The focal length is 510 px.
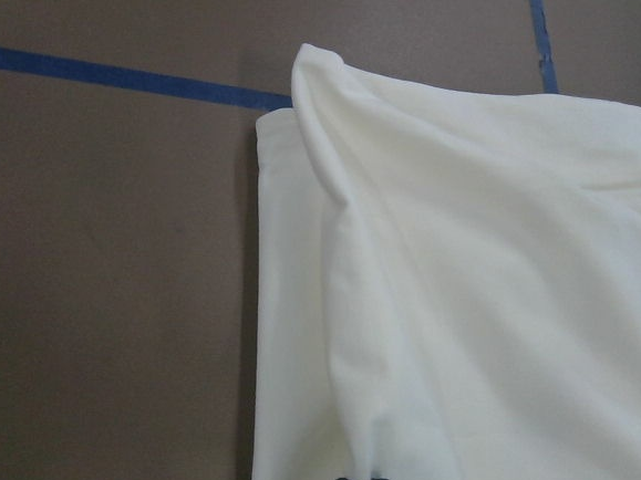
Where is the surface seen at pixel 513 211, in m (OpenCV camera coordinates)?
(0.091, -0.013, 0.241)

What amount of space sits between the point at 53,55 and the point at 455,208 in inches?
7.41

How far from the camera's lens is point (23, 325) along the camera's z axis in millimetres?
189

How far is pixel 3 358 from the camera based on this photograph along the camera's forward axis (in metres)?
0.185

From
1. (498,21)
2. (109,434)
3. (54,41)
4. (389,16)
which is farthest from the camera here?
(498,21)

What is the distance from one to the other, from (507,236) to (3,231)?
0.697 ft

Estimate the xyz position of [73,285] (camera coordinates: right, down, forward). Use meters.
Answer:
(-0.094, 0.018, 0.198)

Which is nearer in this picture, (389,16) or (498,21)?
(389,16)

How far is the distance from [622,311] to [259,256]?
17.5cm

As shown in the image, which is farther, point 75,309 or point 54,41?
point 54,41

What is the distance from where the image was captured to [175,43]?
236 mm

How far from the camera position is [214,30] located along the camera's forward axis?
0.243 m

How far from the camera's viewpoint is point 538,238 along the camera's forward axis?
24.4 centimetres

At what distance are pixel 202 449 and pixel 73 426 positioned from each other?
4.6cm

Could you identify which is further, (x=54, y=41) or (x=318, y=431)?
(x=54, y=41)

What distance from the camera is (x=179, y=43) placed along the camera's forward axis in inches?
9.31

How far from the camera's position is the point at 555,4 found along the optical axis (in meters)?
0.316

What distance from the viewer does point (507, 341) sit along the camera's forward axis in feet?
0.752

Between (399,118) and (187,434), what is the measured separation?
6.15 inches

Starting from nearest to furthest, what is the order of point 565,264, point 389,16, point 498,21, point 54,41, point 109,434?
1. point 109,434
2. point 54,41
3. point 565,264
4. point 389,16
5. point 498,21

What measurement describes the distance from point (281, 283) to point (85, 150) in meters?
0.097

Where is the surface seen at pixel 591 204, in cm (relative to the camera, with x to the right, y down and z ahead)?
(13.5, -1.8, 25.3)

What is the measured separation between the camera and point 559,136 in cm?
27.0
